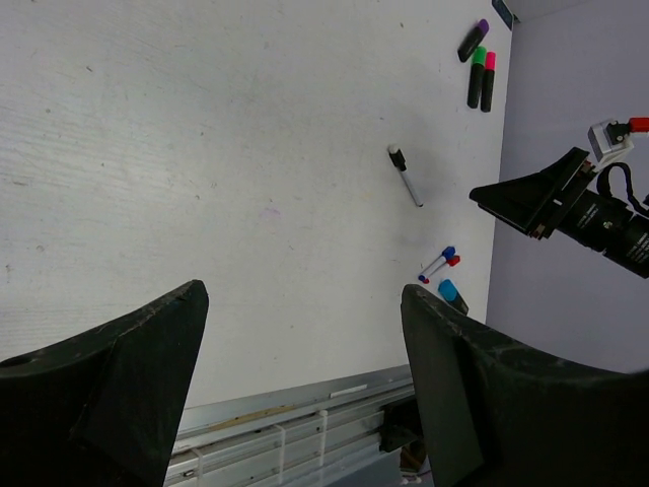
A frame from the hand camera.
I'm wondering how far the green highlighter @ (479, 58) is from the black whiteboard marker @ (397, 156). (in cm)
32.1 centimetres
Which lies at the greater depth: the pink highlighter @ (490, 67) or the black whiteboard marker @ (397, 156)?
the pink highlighter
